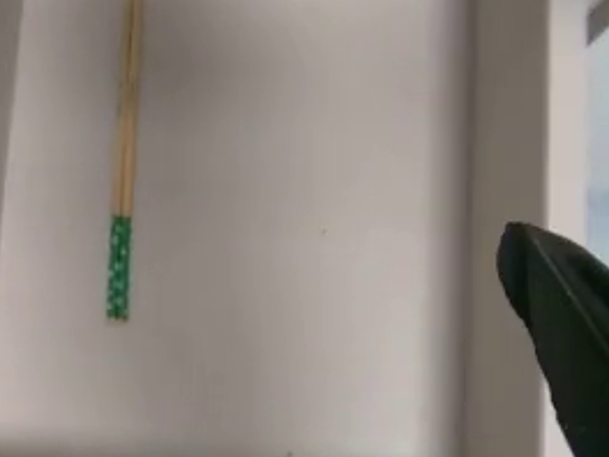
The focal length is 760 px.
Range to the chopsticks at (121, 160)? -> Its depth is about 524 millimeters.
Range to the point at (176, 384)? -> Its depth is about 514 millimeters.
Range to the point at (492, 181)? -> Its depth is about 478 millimeters.
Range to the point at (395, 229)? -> Its depth is about 530 millimeters.
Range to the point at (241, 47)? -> Its depth is about 528 millimeters.
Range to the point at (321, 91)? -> Its depth is about 529 millimeters.
